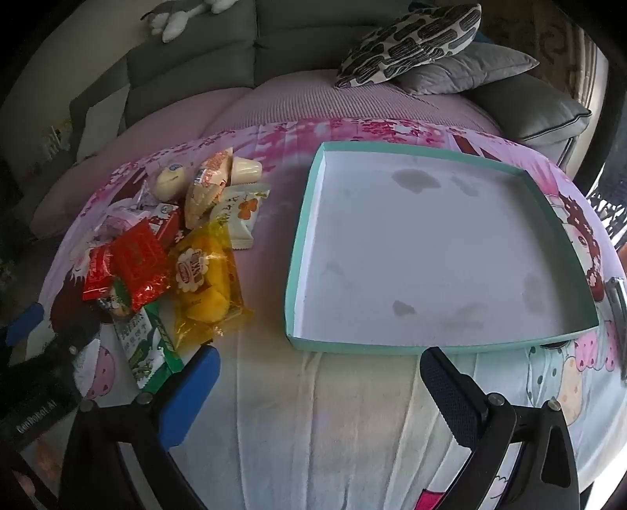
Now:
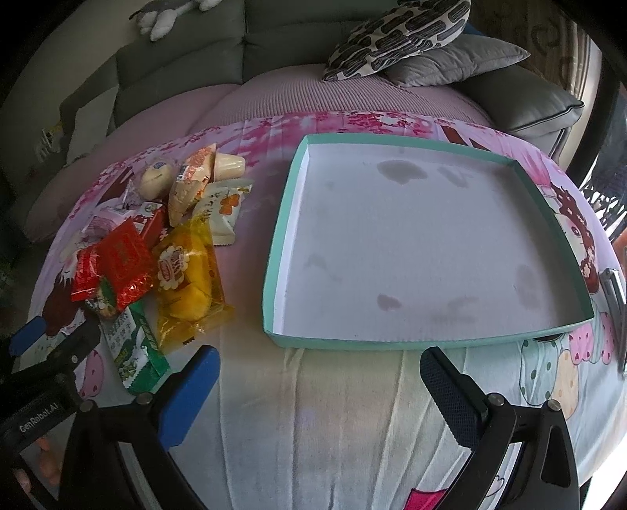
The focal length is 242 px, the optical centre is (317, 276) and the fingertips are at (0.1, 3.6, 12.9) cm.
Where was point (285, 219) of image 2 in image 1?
[304, 226]
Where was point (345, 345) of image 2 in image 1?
[361, 349]
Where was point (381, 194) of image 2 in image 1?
[395, 202]
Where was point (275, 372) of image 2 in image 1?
[292, 375]
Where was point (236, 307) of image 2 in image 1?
[255, 311]
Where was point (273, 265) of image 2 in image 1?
[294, 270]
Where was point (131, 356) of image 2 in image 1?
[147, 357]
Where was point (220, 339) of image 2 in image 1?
[238, 342]
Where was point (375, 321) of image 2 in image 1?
[390, 327]
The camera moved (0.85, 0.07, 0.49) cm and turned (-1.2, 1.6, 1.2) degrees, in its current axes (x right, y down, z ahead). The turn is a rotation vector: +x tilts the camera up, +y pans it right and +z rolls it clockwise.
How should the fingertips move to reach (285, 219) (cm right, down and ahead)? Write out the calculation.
Same point in image 1: (304, 226)
Lens distortion: small
Without the rotation = (304, 226) rotated by (1.2, -1.6, -1.2) degrees = (296, 221)
Shift in x = 296 − 285 = 11 px
Pixels from centre = 296 − 317 = -21 px
Depth = (focal length × move right − pixels from centre × move ahead) ÷ shift = (242 × 0.85 − (-21) × 0.49) ÷ 11 = (205.7 − (-10.29)) ÷ 11 = 215.99 ÷ 11 = 19.6 cm
Right of the camera = (x − centre x) × depth ÷ focal length = (285 − 317) × 19.6 ÷ 242 = -2.6 cm
Down from the camera = (y − centre y) × depth ÷ focal length = (219 − 276) × 19.6 ÷ 242 = -4.6 cm
From the fingertips = (right, down, depth) − fingertips = (-2.6, -4.6, 19.6) − (0.1, 3.6, 12.9) = (-2.7, -8.2, 6.7) cm
Between the fingers? no
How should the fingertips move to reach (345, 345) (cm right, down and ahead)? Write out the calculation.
Same point in image 1: (361, 349)
Lens distortion: too large to triangulate
Depth ≈ 13.7 cm
Right of the camera = (x − centre x) × depth ÷ focal length = (345 − 317) × 13.7 ÷ 242 = 1.6 cm
Down from the camera = (y − centre y) × depth ÷ focal length = (345 − 276) × 13.7 ÷ 242 = 3.9 cm
From the fingertips = (right, down, depth) − fingertips = (1.6, 3.9, 13.7) − (0.1, 3.6, 12.9) = (1.5, 0.3, 0.8) cm
Between the fingers? maybe
